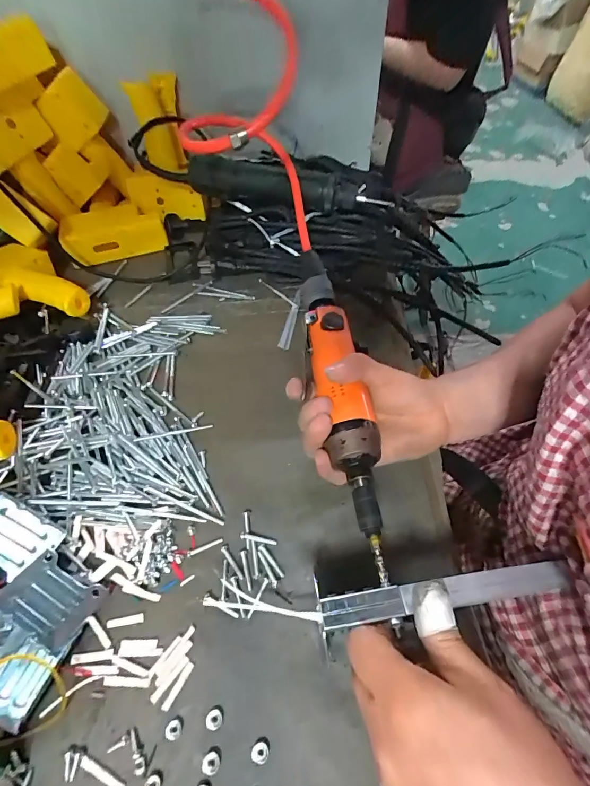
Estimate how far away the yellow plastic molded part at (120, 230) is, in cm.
50.2
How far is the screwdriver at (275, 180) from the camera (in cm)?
47.7
